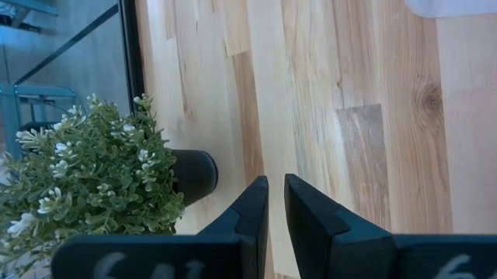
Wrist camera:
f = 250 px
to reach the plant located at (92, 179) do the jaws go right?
No.
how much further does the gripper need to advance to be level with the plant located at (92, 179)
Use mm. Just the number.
80
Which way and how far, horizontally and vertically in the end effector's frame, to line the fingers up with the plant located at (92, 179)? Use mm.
left: 137 and down: 40
